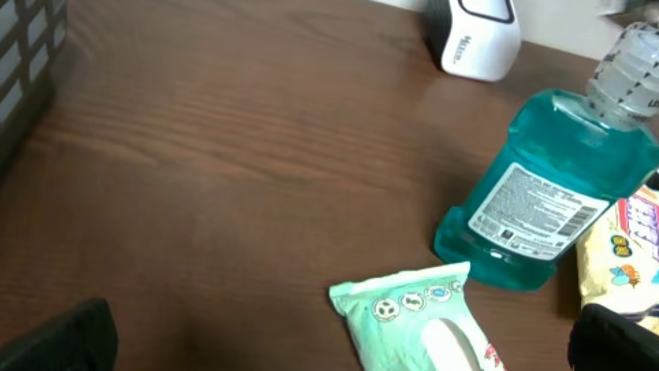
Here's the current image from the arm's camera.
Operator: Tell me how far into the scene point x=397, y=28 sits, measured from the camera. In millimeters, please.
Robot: Somewhere near 530 mm.
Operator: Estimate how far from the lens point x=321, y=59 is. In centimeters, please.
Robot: It's roughly 43.4 cm from the lens.
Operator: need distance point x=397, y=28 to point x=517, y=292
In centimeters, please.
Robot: I get 35.5 cm.
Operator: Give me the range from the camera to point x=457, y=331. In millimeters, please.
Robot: Close to 216 mm.
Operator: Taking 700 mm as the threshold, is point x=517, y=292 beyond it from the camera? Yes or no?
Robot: no
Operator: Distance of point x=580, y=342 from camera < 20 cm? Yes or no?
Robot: yes
